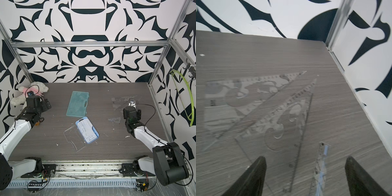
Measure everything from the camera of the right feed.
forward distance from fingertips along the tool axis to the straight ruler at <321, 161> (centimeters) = 8
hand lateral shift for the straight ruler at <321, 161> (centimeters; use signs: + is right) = 2
